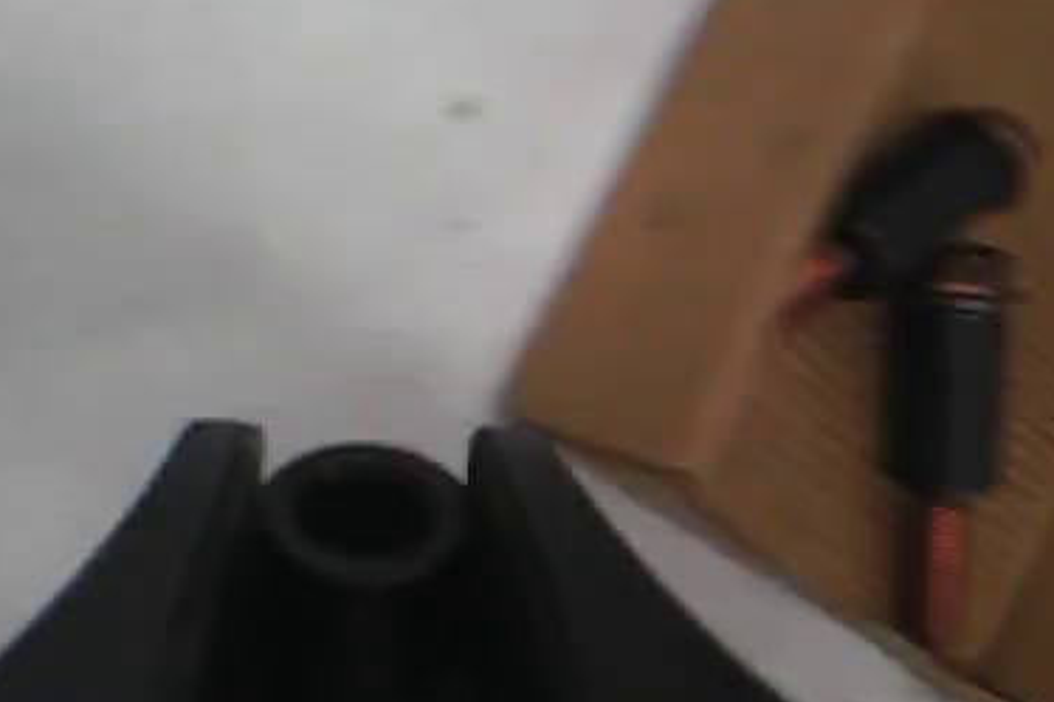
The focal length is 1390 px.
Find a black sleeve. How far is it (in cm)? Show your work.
Position in the image: (353, 669)
Endpoints: (267, 663), (458, 671)
Span in the image = √((458 - 267)² + (671 - 663)²) = 191 px
True span ≈ 1.5 cm
Depth = focal length × true span / span in the image = 1390 × 1.5 / 191 = 10.9 cm
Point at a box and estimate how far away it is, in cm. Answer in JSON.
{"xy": [714, 218], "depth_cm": 19.6}
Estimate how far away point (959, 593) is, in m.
0.26
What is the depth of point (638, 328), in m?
0.20
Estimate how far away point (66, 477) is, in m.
0.18
